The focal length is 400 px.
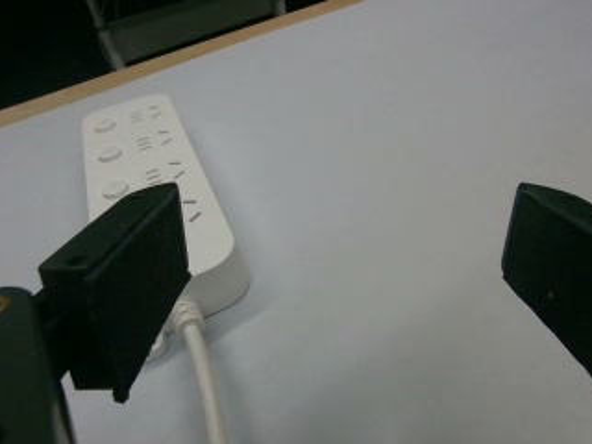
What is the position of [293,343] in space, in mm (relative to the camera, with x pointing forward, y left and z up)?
(190, 1, -57)

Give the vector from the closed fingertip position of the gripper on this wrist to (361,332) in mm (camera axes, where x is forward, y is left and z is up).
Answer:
(81, -21, -57)

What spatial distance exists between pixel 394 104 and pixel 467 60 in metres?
0.109

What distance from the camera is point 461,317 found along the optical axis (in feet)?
0.609

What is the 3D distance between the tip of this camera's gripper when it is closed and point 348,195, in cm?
15.6

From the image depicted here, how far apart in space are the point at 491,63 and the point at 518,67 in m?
0.025

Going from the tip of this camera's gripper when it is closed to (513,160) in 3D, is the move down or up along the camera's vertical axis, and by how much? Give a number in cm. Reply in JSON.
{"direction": "up", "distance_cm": 3.7}

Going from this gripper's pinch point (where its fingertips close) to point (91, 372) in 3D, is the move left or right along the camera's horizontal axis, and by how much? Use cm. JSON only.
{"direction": "left", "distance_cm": 4.7}

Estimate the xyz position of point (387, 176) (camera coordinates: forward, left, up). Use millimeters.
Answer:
(269, -62, 31)

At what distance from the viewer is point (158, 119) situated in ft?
0.990

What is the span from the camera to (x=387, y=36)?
448mm

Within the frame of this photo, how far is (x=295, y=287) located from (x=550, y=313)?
14.3 cm

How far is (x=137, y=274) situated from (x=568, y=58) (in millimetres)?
427

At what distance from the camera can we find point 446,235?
223mm

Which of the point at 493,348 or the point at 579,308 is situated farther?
the point at 493,348

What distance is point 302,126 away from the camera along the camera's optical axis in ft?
1.080

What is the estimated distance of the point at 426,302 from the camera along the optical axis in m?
0.195

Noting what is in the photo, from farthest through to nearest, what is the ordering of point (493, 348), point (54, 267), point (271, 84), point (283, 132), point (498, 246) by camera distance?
point (271, 84) > point (283, 132) > point (498, 246) > point (493, 348) > point (54, 267)

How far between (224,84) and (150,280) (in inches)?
14.24

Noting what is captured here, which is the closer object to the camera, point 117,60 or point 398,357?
point 398,357

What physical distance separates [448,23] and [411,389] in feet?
1.437

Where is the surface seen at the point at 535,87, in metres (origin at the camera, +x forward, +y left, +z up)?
(0.327, -0.202, 0.113)

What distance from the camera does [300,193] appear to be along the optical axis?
0.269 meters

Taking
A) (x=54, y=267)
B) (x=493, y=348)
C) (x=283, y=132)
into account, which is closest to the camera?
(x=54, y=267)

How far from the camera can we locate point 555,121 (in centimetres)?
28.8

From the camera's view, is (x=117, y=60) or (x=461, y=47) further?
(x=117, y=60)

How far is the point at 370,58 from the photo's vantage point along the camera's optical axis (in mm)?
409
